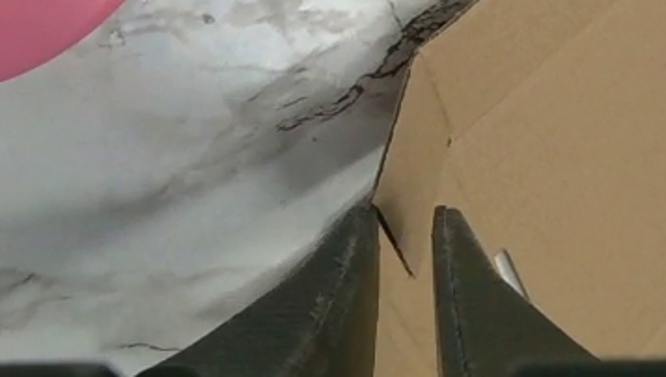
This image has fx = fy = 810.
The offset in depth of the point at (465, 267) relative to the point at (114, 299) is -55 mm.
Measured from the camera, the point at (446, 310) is 96 mm away.
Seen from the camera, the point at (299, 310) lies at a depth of 97 mm.
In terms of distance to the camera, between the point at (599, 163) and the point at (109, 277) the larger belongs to the point at (599, 163).
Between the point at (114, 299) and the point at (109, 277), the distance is 5 mm.
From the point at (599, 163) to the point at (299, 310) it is 152 mm.
